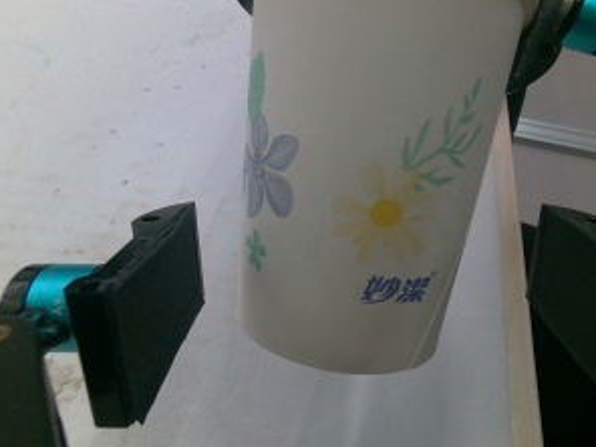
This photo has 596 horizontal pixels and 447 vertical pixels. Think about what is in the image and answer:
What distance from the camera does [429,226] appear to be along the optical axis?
0.084m

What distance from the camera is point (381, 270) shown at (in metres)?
0.084

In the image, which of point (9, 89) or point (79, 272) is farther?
point (9, 89)

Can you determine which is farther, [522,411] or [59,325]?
[522,411]

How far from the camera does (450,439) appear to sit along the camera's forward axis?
158mm

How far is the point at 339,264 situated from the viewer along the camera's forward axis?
8.4 cm

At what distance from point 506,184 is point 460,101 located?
0.572ft

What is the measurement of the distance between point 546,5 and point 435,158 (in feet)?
0.178

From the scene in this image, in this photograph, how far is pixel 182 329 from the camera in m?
0.098

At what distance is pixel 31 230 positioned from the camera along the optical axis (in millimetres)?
226

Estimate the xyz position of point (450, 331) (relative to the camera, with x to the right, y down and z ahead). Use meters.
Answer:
(0.065, 0.046, 0.183)

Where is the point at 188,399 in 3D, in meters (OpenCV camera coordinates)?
(-0.042, 0.068, 0.172)

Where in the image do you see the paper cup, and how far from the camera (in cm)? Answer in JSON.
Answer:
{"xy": [363, 172], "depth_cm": 7.8}

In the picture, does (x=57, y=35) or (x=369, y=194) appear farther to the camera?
(x=57, y=35)

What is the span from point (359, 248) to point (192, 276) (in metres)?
0.044

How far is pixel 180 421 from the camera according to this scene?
167mm

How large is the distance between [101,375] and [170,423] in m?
0.107

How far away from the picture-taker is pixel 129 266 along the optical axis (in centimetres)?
8.0
